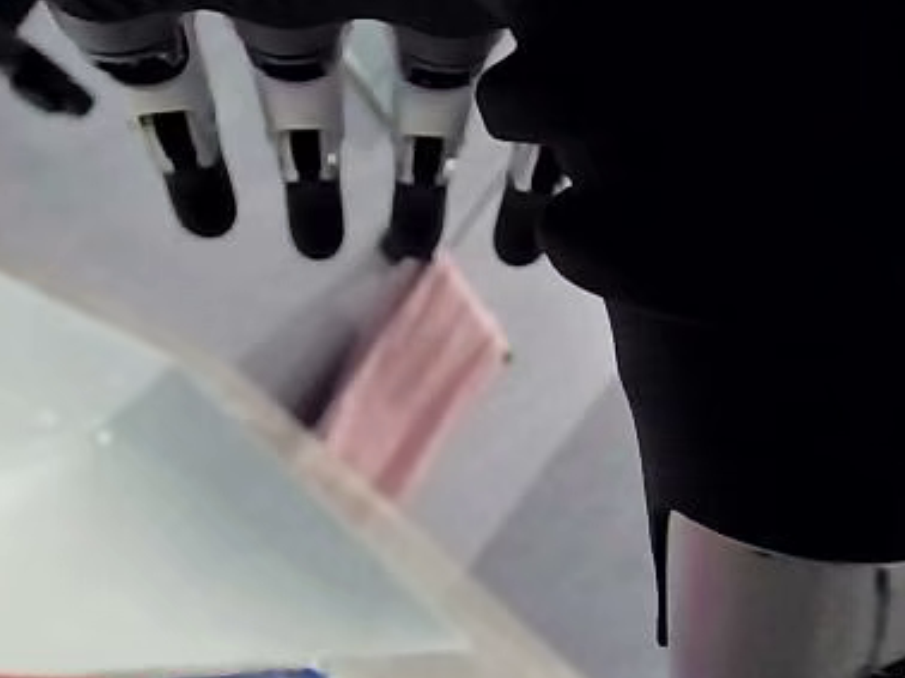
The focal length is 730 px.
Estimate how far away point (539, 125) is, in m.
0.066
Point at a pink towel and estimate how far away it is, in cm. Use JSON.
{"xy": [436, 355], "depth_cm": 86.0}
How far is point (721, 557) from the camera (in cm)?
7.5
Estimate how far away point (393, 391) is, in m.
0.857
